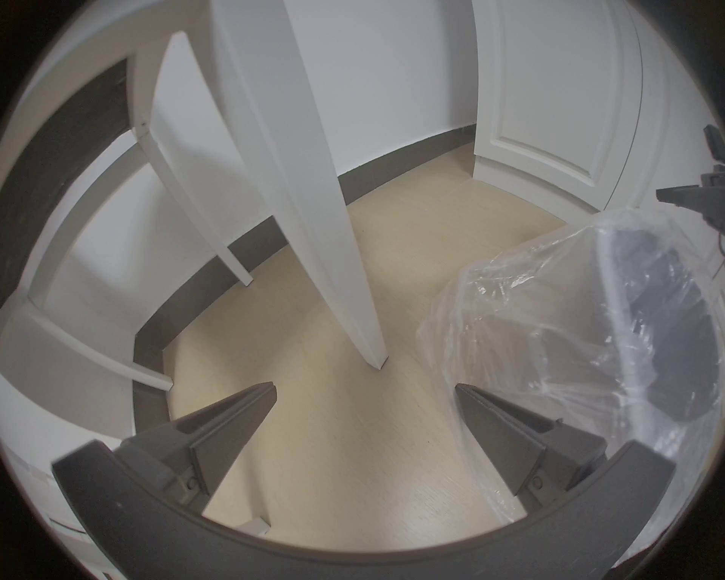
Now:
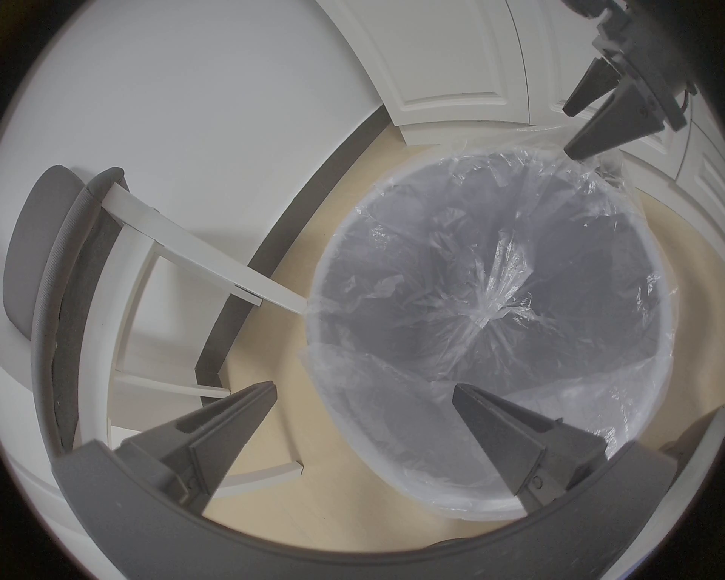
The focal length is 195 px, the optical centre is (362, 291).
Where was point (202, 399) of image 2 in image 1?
[133, 384]
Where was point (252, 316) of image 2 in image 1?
[231, 295]
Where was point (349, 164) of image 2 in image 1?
[405, 169]
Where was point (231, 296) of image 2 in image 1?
[216, 258]
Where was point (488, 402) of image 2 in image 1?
on the gripper
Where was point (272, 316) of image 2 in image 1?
[262, 306]
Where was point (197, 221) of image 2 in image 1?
[218, 142]
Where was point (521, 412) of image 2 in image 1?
on the gripper
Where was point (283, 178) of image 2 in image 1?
[340, 147]
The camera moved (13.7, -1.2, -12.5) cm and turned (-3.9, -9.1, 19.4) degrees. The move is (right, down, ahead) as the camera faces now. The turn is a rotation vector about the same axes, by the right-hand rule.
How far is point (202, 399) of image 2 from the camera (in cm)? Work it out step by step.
Same point in image 1: (133, 384)
Lens distortion: too large to triangulate
Estimated depth ≈ 44.5 cm
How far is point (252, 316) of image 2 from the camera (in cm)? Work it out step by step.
Same point in image 1: (231, 295)
Lens distortion: too large to triangulate
Estimated depth ≈ 61.0 cm
